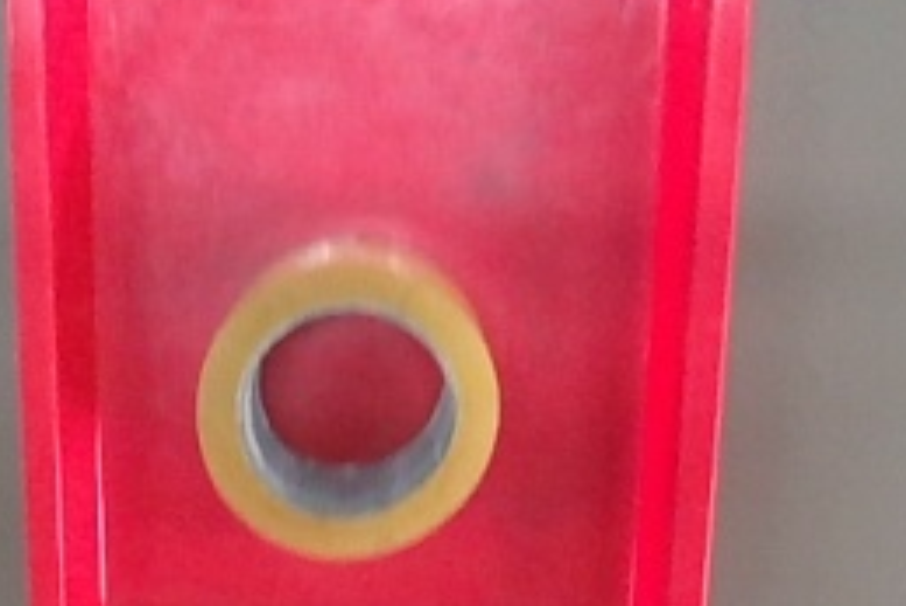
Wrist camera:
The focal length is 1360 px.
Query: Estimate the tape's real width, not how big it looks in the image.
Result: about 4.3 inches
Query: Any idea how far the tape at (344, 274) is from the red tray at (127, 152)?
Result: about 4.1 inches
